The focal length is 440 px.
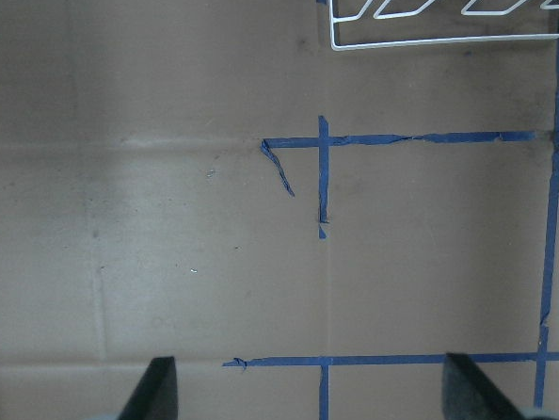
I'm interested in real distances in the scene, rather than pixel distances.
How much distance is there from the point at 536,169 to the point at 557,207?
47 millimetres

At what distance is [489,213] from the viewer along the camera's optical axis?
1.512 feet

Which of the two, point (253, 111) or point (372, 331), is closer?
point (253, 111)

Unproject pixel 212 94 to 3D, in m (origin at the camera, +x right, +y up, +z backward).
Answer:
(-0.068, 0.117, -0.444)

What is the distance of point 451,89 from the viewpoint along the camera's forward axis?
441mm

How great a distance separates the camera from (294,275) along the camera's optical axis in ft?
1.552

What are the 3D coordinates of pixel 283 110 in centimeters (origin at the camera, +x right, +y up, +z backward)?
(0.4, 10.1, -44.6)

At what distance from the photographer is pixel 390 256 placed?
46.9 centimetres

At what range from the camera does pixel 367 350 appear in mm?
486

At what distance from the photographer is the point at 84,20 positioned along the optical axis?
433 mm

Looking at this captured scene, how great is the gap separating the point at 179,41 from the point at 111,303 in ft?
0.943

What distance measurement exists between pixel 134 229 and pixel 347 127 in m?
0.249

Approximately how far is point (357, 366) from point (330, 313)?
6.9cm

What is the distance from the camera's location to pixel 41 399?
499 millimetres

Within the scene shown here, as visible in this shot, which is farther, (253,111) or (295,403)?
(295,403)

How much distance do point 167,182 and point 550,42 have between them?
1.344 ft

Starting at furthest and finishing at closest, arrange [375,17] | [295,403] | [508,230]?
[295,403] → [508,230] → [375,17]

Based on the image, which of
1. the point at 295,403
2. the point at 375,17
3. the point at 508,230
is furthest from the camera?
the point at 295,403

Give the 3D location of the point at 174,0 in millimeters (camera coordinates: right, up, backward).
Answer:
(-104, 207, -430)

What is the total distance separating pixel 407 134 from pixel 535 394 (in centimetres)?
32.7

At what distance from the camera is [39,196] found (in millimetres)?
461

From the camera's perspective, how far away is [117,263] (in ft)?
1.550

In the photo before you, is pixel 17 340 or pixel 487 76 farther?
pixel 17 340
